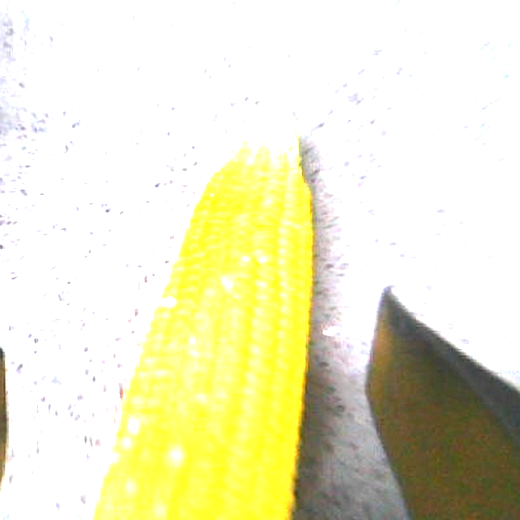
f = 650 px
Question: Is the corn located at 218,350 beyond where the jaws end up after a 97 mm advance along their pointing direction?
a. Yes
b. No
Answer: b. No

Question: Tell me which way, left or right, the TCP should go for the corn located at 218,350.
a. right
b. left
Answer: a. right

